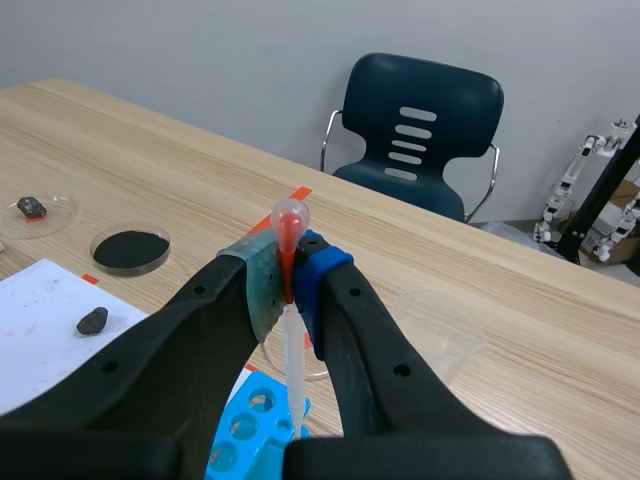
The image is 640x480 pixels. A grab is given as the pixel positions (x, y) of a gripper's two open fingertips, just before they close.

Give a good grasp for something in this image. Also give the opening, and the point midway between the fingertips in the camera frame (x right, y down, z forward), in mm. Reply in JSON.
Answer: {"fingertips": [[72, 345], [117, 307]], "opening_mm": 55, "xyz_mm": [-228, 87, 384]}

